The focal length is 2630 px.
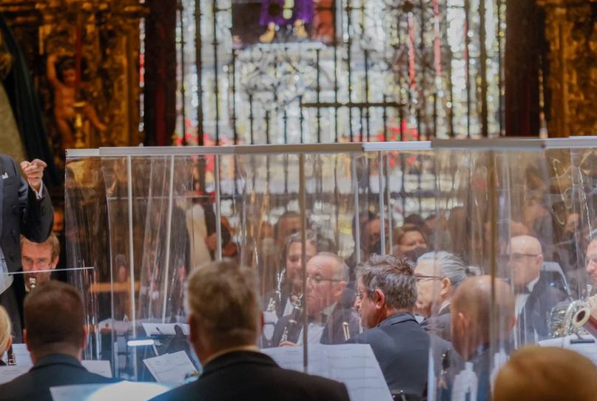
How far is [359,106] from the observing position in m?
20.5

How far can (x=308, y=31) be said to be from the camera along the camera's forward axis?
845 inches

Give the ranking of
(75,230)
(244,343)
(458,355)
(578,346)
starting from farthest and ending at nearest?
(75,230)
(578,346)
(458,355)
(244,343)

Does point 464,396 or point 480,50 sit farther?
point 480,50

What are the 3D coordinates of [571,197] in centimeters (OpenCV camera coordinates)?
(88, -1, 848)

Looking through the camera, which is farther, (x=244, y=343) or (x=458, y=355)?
(x=458, y=355)

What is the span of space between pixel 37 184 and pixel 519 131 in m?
11.4

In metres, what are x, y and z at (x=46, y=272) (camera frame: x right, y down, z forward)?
(-0.91, 0.26, 9.56)

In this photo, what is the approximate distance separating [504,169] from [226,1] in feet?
51.2

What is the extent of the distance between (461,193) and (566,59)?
44.0ft

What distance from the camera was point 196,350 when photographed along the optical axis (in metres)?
5.44

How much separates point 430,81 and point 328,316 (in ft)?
38.6

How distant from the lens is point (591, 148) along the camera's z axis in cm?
831

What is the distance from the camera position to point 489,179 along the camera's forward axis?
6132 mm

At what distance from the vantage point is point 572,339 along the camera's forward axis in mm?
7935

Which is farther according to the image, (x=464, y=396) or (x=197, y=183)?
(x=197, y=183)

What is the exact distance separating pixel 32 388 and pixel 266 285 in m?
2.42

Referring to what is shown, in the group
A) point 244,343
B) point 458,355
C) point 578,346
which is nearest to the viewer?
point 244,343

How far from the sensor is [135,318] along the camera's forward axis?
28.8 feet

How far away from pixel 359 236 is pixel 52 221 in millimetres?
1266

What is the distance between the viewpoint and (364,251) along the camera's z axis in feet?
33.9

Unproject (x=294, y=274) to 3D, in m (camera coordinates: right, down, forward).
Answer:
(-0.01, 0.24, 8.65)

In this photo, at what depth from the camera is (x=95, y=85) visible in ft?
64.9
